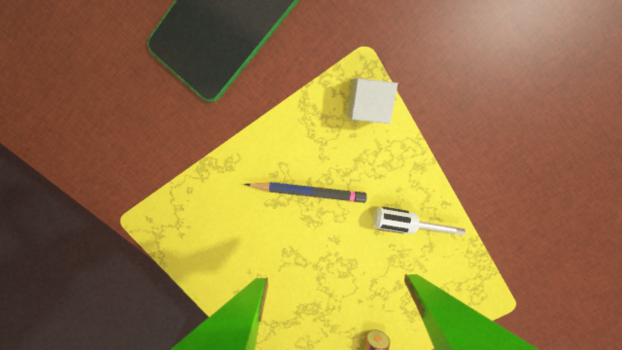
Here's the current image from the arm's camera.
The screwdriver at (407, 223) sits 27 cm from the camera.
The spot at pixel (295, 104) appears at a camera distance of 26 cm.
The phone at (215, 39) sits 23 cm from the camera.
